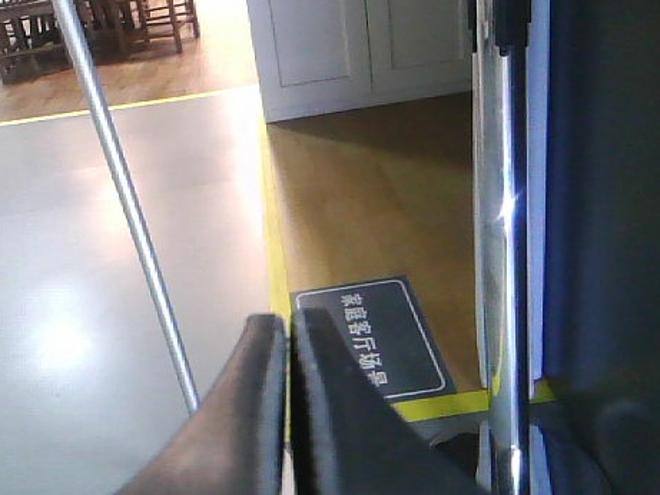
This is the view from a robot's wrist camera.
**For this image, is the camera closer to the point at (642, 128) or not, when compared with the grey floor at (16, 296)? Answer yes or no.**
Yes.

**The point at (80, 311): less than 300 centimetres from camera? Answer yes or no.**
Yes.

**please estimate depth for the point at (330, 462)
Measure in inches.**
~3 inches.

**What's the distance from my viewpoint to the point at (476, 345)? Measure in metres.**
~1.57 metres.

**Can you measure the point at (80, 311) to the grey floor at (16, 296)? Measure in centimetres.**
~25 centimetres.

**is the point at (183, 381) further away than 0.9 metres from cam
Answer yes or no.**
Yes.

